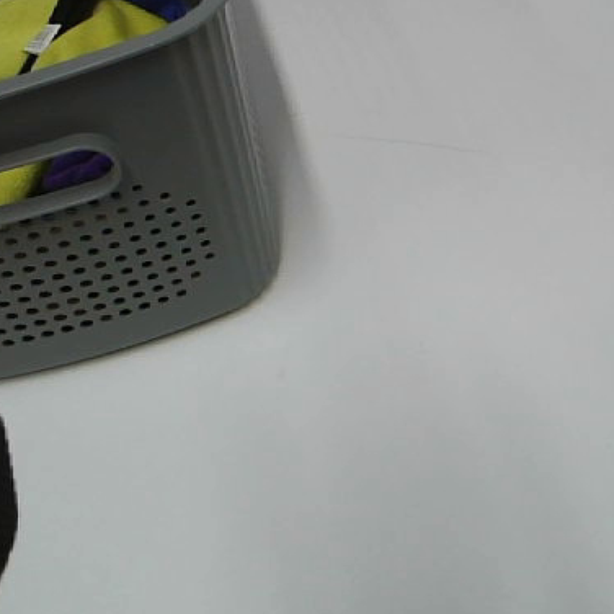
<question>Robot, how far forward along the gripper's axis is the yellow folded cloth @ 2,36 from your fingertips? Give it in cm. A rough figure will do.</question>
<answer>39 cm</answer>
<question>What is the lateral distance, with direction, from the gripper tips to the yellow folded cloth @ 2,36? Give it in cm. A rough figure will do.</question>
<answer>left: 18 cm</answer>
